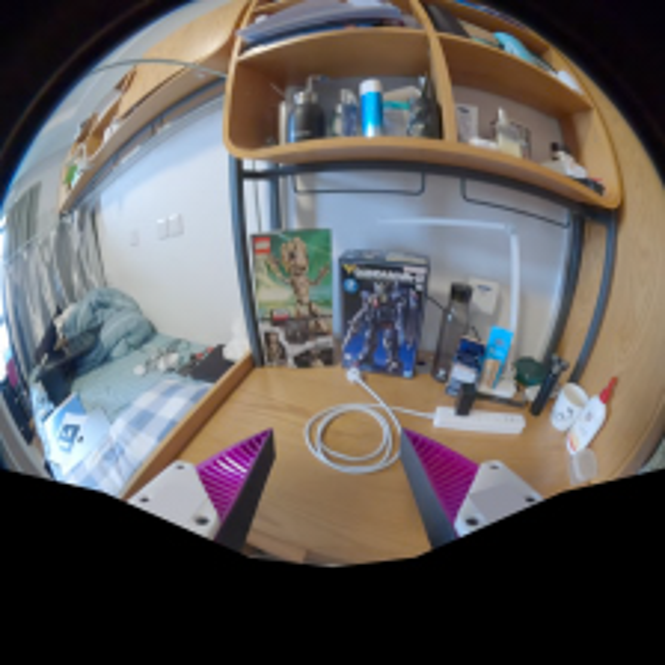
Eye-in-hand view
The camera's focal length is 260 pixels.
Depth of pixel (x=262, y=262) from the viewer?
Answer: Pixel (x=262, y=262) sits 59.7 cm from the camera.
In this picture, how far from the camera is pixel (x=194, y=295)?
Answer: Seen from the camera, pixel (x=194, y=295) lies at a depth of 101.0 cm.
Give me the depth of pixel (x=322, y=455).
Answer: Looking through the camera, pixel (x=322, y=455) is about 45.0 cm away.
